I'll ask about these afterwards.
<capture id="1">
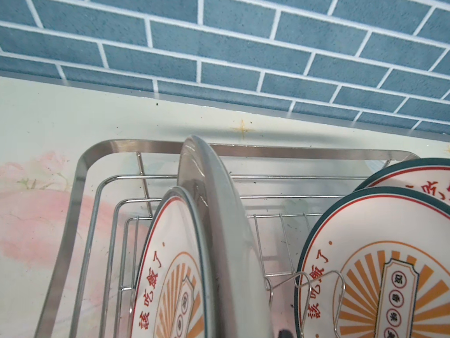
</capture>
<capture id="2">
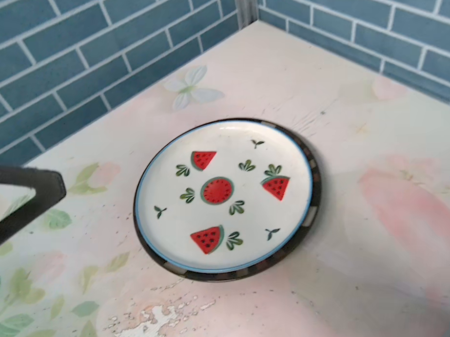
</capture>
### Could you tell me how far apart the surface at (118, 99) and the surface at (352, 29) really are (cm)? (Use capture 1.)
32.7

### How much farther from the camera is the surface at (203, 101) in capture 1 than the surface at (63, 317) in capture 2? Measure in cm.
5.6

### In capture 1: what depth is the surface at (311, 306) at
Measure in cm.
23.1

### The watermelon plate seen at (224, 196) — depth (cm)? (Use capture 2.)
39.9

